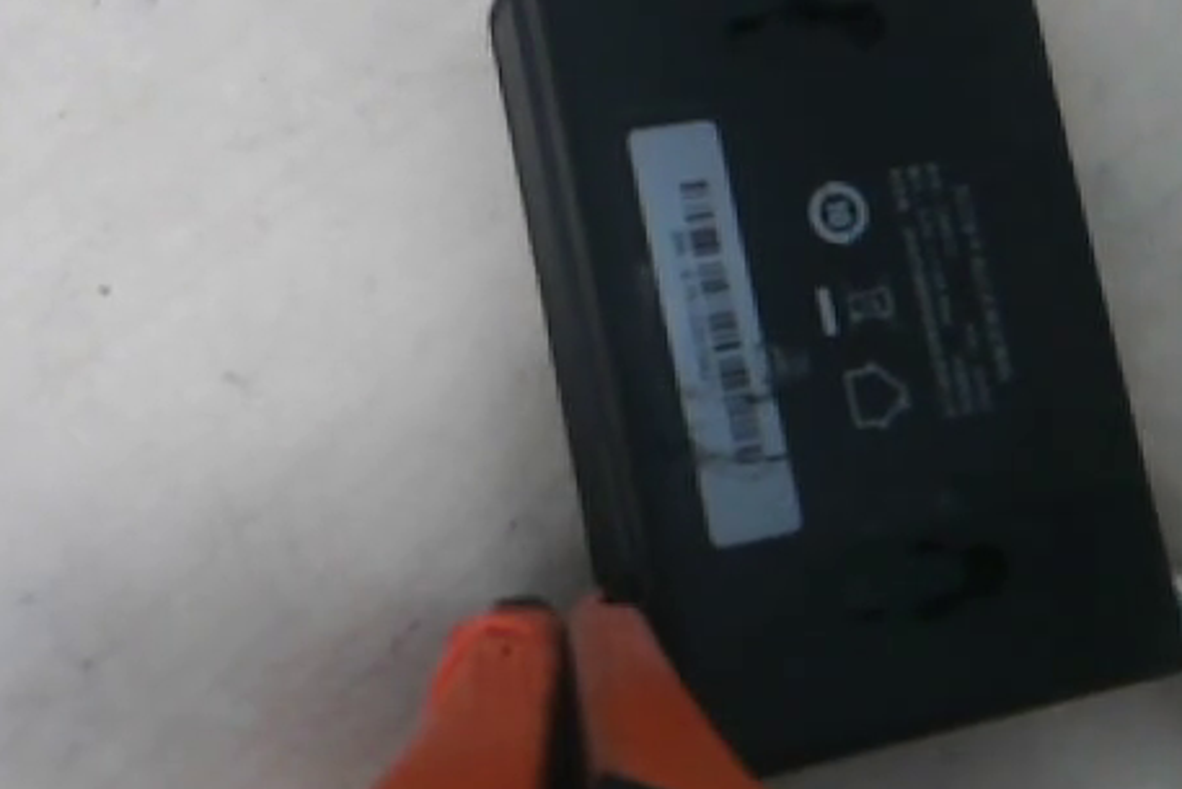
The white label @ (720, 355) or the black network box @ (852, 433): which is wider in real life? The black network box
Picture the camera frozen in place: which way must the black network box @ (852, 433) move to reach the horizontal centre of the image? Left
Please state how far the black network box @ (852, 433) has to travel left/right, up/down and forward/back, in directions relative to the camera, to get to the white label @ (720, 355). Use cm. 1.3 cm left, 0.7 cm up, 0.2 cm back
